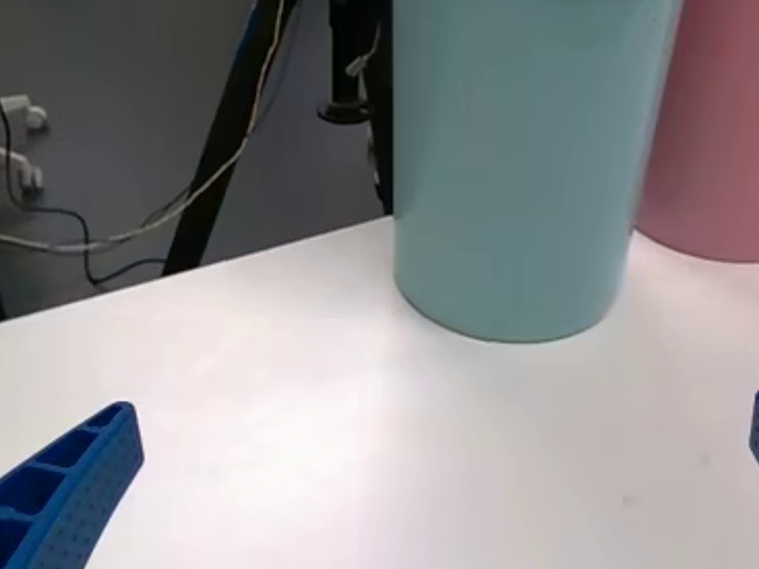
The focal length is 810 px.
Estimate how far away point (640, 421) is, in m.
0.425
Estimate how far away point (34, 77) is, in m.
2.663
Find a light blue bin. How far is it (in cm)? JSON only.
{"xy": [530, 77], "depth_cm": 38.5}
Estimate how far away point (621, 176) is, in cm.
44.0
